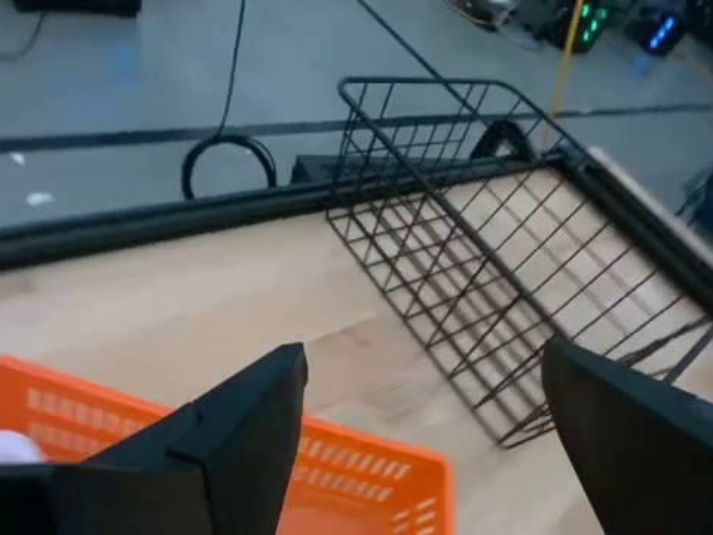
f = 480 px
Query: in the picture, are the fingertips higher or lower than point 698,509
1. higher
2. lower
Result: 1
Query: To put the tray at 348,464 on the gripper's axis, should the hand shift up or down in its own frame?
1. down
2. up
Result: 1
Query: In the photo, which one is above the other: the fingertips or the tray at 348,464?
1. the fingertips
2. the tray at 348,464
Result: 1
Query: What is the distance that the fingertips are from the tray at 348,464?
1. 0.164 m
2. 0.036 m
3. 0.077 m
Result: 1
